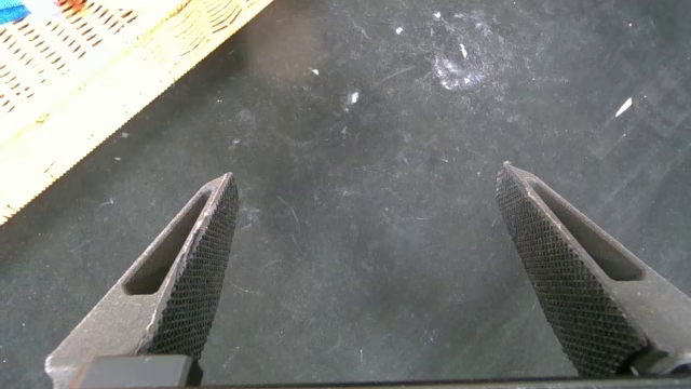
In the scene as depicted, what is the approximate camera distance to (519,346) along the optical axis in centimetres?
26.4

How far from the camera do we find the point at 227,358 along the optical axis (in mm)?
242

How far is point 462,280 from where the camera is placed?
0.265 meters

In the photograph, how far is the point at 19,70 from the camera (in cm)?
23.7

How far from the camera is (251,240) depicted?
0.251 m

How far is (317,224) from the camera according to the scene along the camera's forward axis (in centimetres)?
25.7

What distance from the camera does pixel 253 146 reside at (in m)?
0.257

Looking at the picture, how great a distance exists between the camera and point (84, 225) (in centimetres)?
24.0

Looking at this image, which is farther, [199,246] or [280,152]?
[280,152]

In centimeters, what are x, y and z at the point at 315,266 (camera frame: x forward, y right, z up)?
(25.5, -1.7, -5.3)

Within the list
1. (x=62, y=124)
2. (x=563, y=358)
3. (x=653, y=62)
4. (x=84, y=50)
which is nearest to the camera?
(x=62, y=124)

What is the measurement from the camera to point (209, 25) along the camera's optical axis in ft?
0.777

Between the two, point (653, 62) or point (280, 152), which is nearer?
point (280, 152)

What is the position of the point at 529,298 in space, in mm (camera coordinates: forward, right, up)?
(268, 148, -82)

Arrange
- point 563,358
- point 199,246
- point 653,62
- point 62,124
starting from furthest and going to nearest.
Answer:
point 653,62 → point 563,358 → point 62,124 → point 199,246

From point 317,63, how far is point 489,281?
0.214m

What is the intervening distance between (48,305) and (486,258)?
31.3cm

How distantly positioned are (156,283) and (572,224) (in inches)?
4.18

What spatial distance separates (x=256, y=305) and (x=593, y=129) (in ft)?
1.001

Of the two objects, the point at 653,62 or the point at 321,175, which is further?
the point at 653,62

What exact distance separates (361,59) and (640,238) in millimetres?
270

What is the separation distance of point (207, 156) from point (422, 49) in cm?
18.7

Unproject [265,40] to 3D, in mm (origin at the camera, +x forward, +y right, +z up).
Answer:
(266, -56, 117)
